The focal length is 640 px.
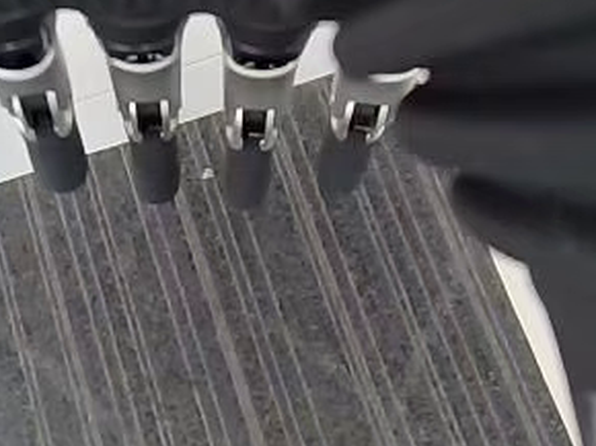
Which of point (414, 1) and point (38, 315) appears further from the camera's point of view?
point (38, 315)

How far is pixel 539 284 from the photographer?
6.2 centimetres

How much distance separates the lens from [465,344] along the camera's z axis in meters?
0.616

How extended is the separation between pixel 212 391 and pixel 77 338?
146 millimetres

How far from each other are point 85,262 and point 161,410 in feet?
0.559

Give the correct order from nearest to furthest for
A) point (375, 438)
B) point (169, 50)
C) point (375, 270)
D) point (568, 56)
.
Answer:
point (568, 56) < point (169, 50) < point (375, 438) < point (375, 270)

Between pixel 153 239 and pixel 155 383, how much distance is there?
147mm

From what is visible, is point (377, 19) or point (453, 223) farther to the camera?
point (453, 223)

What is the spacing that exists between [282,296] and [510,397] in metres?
0.235

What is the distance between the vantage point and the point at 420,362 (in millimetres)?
610

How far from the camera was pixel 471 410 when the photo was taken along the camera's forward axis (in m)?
0.595

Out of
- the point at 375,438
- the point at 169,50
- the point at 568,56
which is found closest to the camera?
the point at 568,56

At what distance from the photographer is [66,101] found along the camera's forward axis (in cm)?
15.0

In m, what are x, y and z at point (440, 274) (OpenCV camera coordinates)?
(0.141, 0.052, 0.640)

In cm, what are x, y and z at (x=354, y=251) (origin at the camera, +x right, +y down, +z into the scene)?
(5.7, 3.0, 64.7)

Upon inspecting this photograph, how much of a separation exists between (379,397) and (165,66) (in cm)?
50.5

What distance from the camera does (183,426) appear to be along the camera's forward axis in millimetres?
586

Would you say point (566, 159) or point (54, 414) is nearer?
point (566, 159)

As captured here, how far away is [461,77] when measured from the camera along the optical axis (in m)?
0.059

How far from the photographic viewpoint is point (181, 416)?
0.589 metres

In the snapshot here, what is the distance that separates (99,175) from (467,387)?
42.5 centimetres

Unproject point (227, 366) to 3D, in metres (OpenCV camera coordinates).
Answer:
(-0.068, 0.140, 0.606)

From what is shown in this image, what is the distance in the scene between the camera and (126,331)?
0.615m
